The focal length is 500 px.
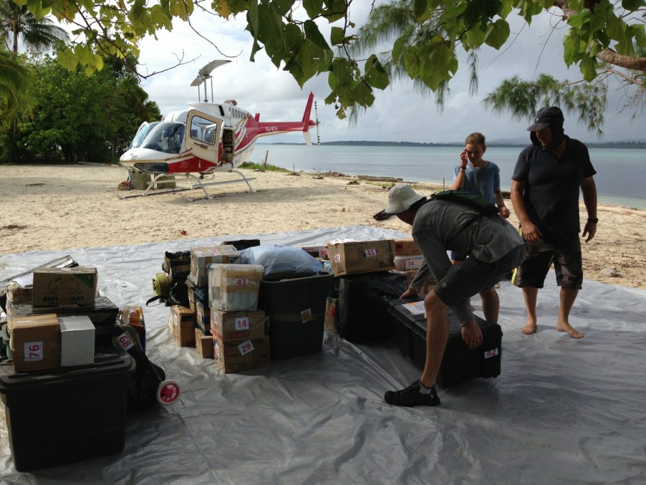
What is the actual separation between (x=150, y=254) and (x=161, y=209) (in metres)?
4.99

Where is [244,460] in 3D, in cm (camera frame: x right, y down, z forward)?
(-38, 105, 242)

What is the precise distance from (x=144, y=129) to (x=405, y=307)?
11569mm

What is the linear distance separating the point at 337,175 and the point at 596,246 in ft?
57.2

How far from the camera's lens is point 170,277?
163 inches

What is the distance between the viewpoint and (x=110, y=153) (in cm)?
3158

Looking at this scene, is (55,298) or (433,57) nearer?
(433,57)

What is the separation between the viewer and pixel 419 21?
7.61 ft

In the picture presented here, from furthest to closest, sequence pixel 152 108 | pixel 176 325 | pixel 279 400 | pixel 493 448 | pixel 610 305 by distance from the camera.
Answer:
pixel 152 108 > pixel 610 305 > pixel 176 325 > pixel 279 400 > pixel 493 448

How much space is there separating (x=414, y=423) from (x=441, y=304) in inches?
25.8

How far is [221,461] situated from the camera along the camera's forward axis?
240 centimetres

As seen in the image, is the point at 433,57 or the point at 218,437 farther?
the point at 218,437

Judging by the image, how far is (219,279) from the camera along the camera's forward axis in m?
3.23

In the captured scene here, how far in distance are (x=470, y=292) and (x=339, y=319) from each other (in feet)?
4.86

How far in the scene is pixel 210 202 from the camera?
41.8 ft

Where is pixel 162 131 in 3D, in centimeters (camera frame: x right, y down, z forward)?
(-406, -280, 1266)

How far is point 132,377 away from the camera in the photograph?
8.98 ft

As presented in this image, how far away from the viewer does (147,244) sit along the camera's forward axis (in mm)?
6918

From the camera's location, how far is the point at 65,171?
22719 mm

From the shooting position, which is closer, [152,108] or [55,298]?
[55,298]

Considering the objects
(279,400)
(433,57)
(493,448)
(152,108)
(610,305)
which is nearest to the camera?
(433,57)

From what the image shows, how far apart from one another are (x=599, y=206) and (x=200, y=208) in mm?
9717

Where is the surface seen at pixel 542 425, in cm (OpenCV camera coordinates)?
(117, 98, 268)
